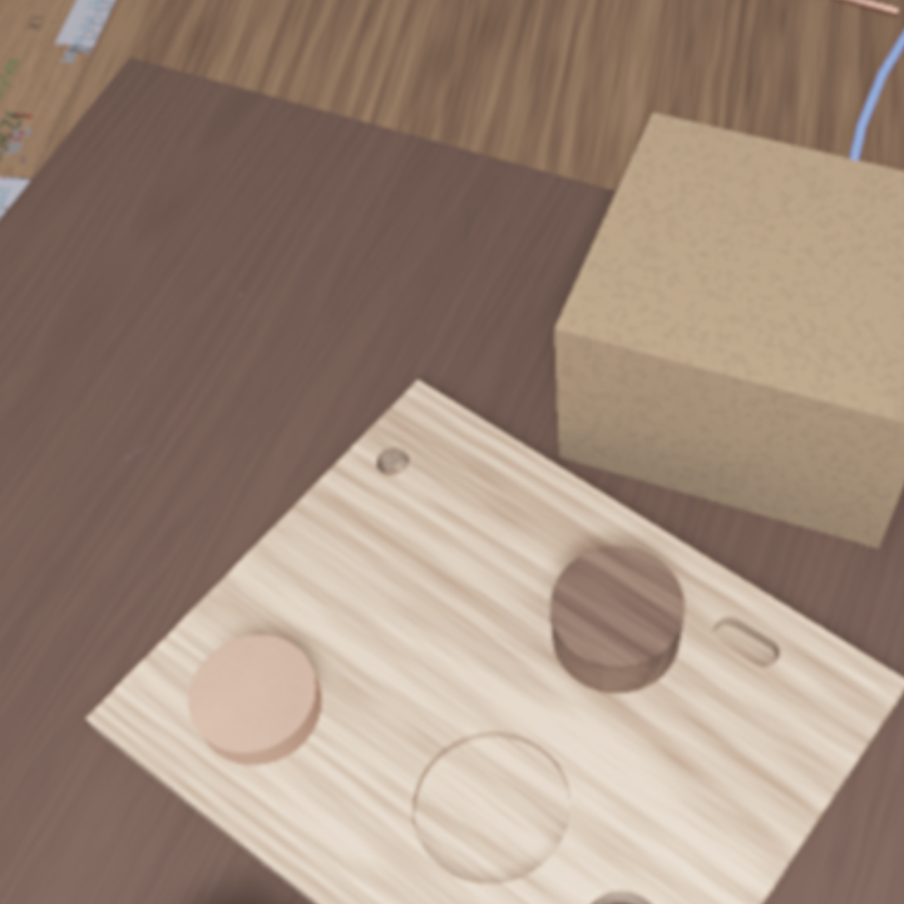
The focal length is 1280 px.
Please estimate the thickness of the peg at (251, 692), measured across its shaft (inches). 1.2 inches
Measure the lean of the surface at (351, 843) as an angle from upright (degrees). 90°
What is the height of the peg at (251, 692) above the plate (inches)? 0.4 inches
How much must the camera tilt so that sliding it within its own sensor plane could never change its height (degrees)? 35°
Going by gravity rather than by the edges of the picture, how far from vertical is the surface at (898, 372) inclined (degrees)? 90°
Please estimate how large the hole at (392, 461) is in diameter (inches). 0.4 inches
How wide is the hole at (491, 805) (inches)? 1.5 inches
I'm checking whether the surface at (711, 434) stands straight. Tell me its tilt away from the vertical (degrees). 0°
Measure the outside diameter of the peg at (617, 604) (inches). 1.3 inches
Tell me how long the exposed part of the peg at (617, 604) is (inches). 0.7 inches
